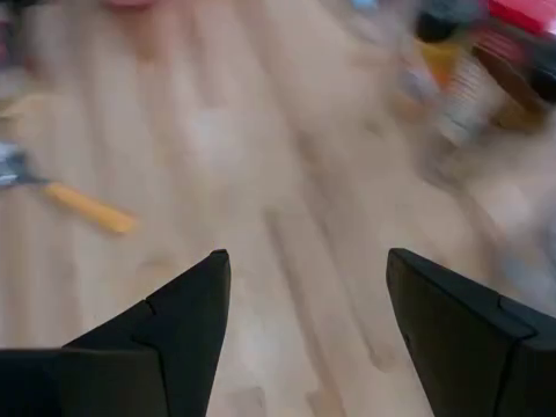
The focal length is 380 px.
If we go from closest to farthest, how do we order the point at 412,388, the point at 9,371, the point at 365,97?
the point at 9,371
the point at 412,388
the point at 365,97

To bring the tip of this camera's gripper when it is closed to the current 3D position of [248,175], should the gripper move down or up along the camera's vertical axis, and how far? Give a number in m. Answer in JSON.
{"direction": "up", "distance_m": 0.049}

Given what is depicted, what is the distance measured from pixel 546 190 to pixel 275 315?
25.7cm

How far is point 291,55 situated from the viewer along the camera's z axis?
1.331 feet

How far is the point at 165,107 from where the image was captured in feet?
1.310

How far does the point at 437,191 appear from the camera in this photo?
1.089 ft

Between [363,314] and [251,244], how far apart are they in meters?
0.110

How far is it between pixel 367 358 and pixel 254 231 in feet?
0.460

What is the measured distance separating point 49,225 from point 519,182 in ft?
1.431

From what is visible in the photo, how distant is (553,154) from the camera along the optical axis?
1.089 ft

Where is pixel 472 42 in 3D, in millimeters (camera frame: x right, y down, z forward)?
(136, -117, 260)

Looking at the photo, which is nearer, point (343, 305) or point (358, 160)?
point (343, 305)

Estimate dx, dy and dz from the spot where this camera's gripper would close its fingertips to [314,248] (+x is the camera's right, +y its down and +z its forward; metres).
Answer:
(0.020, 0.017, 0.217)

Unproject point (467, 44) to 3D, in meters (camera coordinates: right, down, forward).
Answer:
(0.134, -0.116, 0.262)

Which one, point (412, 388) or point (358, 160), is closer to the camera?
point (412, 388)

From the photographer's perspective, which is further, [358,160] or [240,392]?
[358,160]

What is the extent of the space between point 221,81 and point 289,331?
0.264m

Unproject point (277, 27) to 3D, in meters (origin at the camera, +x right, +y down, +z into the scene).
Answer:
(-0.001, -0.205, 0.423)

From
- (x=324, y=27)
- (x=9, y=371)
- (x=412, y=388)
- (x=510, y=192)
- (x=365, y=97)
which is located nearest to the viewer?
(x=9, y=371)

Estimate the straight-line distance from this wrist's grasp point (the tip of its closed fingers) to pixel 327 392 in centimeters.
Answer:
21.5

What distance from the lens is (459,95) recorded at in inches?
10.83

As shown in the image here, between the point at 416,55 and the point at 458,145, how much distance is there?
7.7 cm

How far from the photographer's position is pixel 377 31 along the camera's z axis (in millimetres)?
403

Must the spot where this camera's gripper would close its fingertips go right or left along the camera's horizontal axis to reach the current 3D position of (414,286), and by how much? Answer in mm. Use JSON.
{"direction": "right", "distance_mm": 23}

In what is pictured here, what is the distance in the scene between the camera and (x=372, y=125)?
1.191 feet

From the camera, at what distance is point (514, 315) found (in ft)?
0.227

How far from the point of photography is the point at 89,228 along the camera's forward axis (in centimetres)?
35.7
